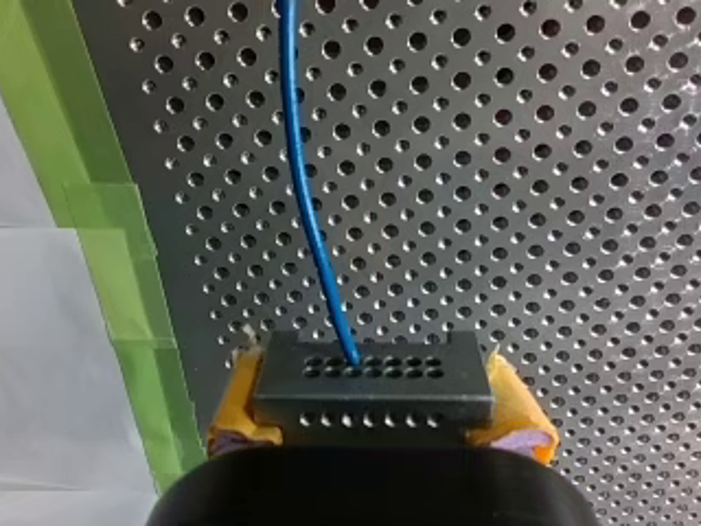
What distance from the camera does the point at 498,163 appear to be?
340 millimetres

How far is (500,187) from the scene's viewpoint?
1.157ft

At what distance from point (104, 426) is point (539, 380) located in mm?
301

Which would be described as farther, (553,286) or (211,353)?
(211,353)

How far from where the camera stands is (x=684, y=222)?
35.5cm

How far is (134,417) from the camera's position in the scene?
455 millimetres

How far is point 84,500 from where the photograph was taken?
0.520m

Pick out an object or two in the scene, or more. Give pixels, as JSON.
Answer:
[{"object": "black perforated connector", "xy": [373, 384]}, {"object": "blue cable", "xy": [307, 198]}]

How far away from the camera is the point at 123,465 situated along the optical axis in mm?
489

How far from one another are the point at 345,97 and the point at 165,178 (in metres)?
0.106

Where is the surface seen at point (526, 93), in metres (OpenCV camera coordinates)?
(0.086, -0.083, 0.323)

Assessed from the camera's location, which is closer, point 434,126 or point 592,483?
point 434,126

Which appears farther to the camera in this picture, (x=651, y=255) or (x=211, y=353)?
(x=211, y=353)

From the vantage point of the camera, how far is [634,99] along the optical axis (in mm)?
322

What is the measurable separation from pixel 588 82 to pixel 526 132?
3.6 cm

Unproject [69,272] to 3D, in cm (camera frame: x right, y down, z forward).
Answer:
(-16.4, 0.6, 39.0)

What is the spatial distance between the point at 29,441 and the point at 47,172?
234 millimetres

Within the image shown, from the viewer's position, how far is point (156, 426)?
45.9 centimetres
